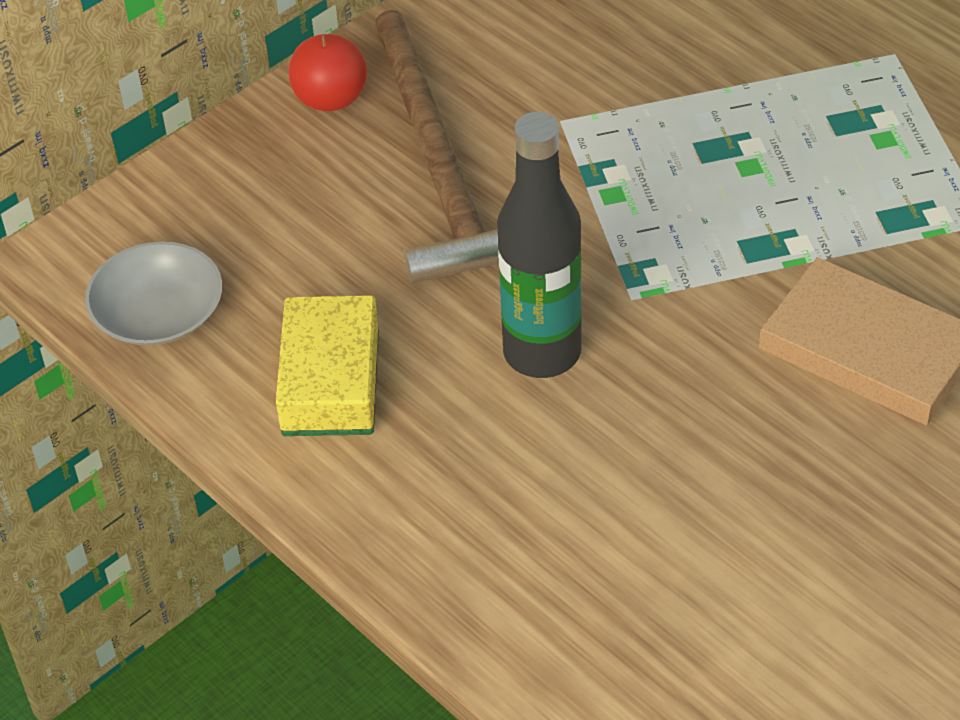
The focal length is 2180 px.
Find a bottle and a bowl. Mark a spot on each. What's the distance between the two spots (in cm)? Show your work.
Bottle: pixel (539, 257), depth ≈ 154.2 cm
Bowl: pixel (153, 293), depth ≈ 170.9 cm
Offset across the image ≈ 29.9 cm
Depth offset = 170.9 - 154.2 = 16.7 cm
Straight-line distance = √(offset across the image² + depth offset²) = √(29.9² + 16.7²) = 34.2 cm
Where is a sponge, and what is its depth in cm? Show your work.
Location: (328, 366)
Edges: (279, 366), (376, 366)
Apparent span = 376 - 279 = 97 px
Real span ≈ 7.2 cm
Depth = focal length · real span / apparent span = 2180 · 7.2 / 97 = 161.8 cm
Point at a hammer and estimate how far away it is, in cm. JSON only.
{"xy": [440, 165], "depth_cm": 176.0}
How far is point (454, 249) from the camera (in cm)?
169.7
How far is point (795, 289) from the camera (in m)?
1.660
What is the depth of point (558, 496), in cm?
157.0
